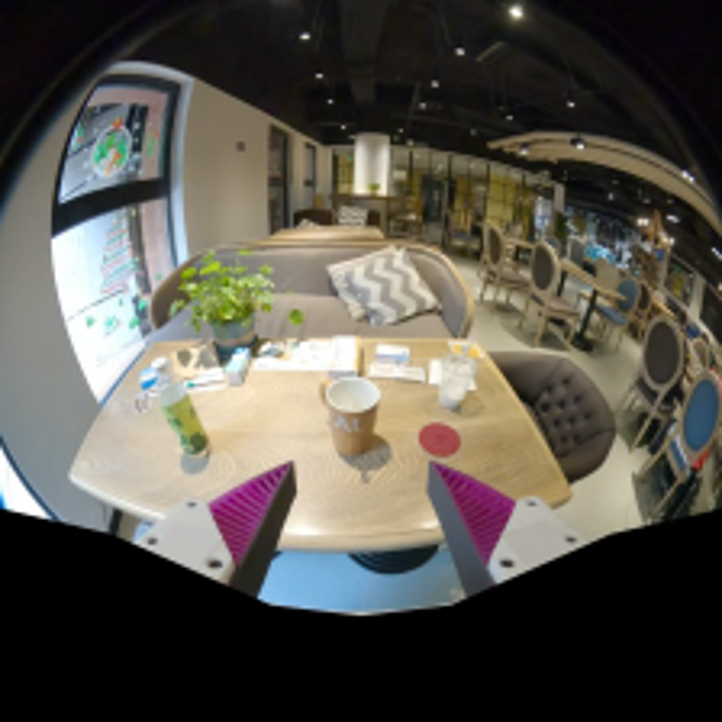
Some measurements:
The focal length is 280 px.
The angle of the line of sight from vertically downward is 55°.
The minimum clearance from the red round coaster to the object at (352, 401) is 9.9 centimetres.
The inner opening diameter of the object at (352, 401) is 8.0 centimetres.
